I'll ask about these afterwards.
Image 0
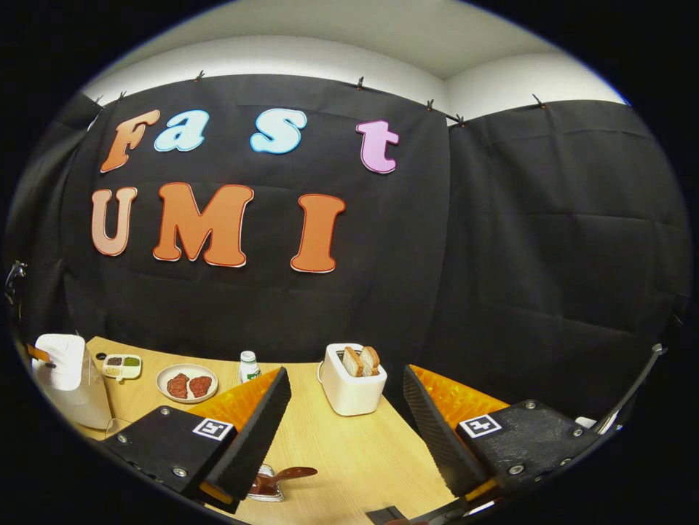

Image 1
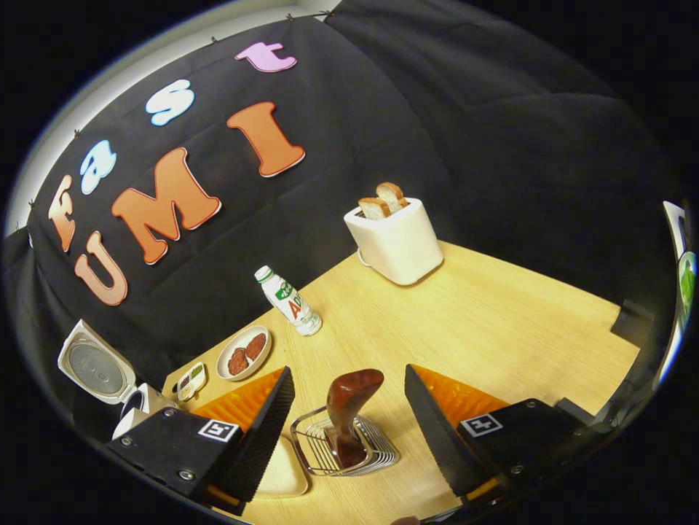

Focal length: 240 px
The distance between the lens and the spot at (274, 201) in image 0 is 72.5 cm.
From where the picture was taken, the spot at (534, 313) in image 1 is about 24.3 cm away.
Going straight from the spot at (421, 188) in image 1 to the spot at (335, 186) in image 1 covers 33.2 cm.
